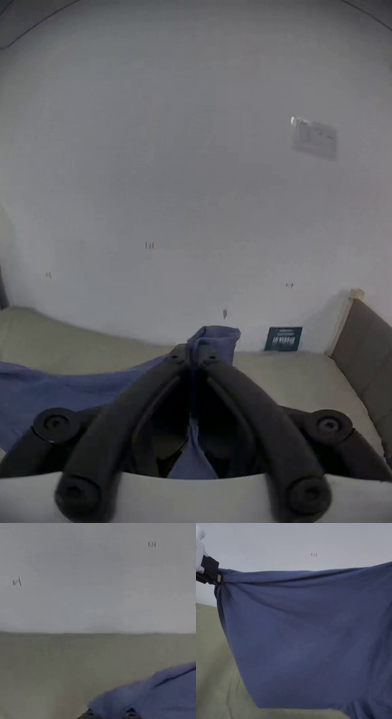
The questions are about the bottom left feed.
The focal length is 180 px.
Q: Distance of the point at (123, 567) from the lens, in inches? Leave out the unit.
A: 31.5
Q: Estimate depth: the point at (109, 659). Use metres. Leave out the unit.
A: 0.755
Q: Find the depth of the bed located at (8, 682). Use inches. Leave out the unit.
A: 23.7
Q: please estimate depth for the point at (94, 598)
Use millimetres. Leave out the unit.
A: 866
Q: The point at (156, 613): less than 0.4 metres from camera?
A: no
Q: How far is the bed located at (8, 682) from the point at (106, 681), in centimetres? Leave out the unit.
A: 38.6
